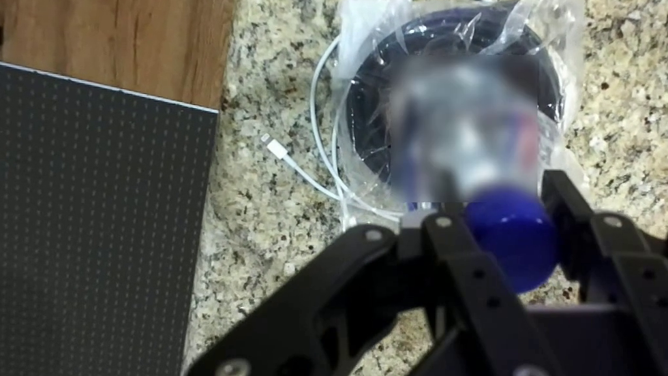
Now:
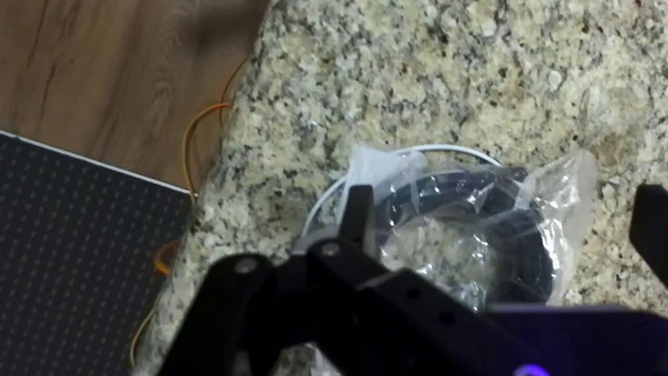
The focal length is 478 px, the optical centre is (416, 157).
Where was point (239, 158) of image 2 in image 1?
[249, 36]
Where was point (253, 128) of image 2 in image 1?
[256, 5]
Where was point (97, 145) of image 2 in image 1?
[186, 87]
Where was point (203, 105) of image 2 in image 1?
hidden
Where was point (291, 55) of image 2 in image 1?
out of view
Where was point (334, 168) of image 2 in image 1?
[336, 35]
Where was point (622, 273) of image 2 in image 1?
[651, 116]
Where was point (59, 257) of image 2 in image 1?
[174, 191]
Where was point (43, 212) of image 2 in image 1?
[154, 153]
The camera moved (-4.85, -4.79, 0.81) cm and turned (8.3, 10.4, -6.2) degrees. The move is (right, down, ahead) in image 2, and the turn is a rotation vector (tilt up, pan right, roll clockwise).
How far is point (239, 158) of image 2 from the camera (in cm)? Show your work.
Match in image 1: (249, 36)
Lens distortion: small
Corrected for the turn = (249, 36) rotated by (-8.3, -10.4, 6.2) degrees = (162, 78)
Disparity in y = 78 - 158 = -80 px
Pixels from centre = 78 - 157 = -79 px
Depth = (focal length × move down - pixels from centre × move ahead) / disparity = (478 × (-4.79) - (-79) × 0.81) / (-80) = (-2289.62 - (-63.99)) / (-80) = -2225.63 / (-80) = 27.8 cm
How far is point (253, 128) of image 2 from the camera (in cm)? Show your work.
Match in image 1: (256, 5)
Lens distortion: small
Corrected for the turn = (256, 5) rotated by (-8.3, -10.4, 6.2) degrees = (176, 48)
Disparity in y = 48 - 128 = -80 px
Pixels from centre = 48 - 157 = -109 px
Depth = (focal length × move down - pixels from centre × move ahead) / disparity = (478 × (-4.79) - (-109) × 0.81) / (-80) = (-2289.62 - (-88.29)) / (-80) = -2201.33 / (-80) = 27.5 cm
